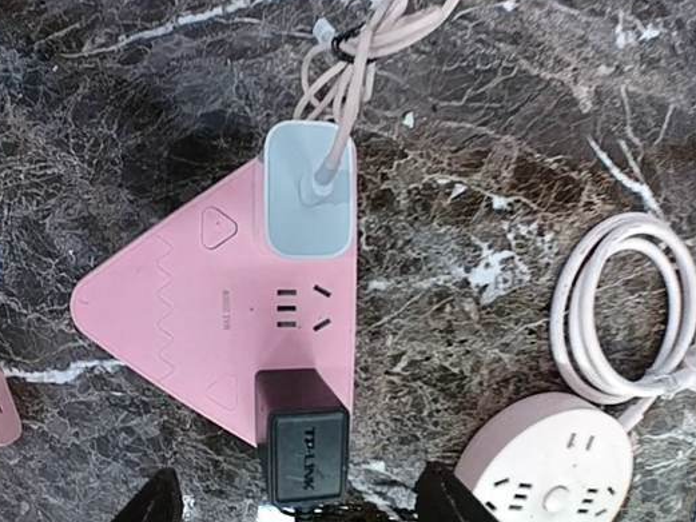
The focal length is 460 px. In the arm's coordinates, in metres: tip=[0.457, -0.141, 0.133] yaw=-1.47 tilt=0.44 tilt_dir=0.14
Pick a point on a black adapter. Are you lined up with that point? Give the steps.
Black adapter: pixel (303, 421)
Going straight down, the gripper lands at: (302, 427)
Offset right in the image ~ 0.000 m
Offset up in the image ~ 0.002 m
Image right, in the arm's axes = (cos(yaw), sin(yaw)) = (cos(-1.47), sin(-1.47)) = (0.101, -0.995)
Image up, in the arm's axes = (-sin(yaw), cos(yaw)) = (0.995, 0.101)
Move = offset right * image right + offset up * image up = 0.000 * (0.101, -0.995) + 0.002 * (0.995, 0.101) = (0.002, 0.000) m
Goal = tip + move = (0.457, -0.141) + (0.002, 0.000) = (0.459, -0.141) m
Length of the move = sqrt(0.002**2 + 0.000**2) = 0.002 m
Lined up (within 0.02 m)? 0.002 < 0.02, so yes
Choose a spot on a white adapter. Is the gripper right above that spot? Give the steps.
White adapter: pixel (549, 465)
Going straight down, the gripper lands at: (302, 427)
Offset right in the image ~ 0.119 m
Offset up in the image ~ -0.052 m
Image right, in the arm's axes = (cos(yaw), sin(yaw)) = (cos(-1.47), sin(-1.47)) = (0.101, -0.995)
Image up, in the arm's axes = (-sin(yaw), cos(yaw)) = (0.995, 0.101)
Move = offset right * image right + offset up * image up = 0.119 * (0.101, -0.995) + (-0.052) * (0.995, 0.101) = (-0.040, -0.124) m
Goal = tip + move = (0.457, -0.141) + (-0.040, -0.124) = (0.417, -0.265) m
Length of the move = sqrt((-0.040)**2 + (-0.124)**2) = 0.130 m
Lined up (within 0.02 m)? 0.130 >= 0.02, so no
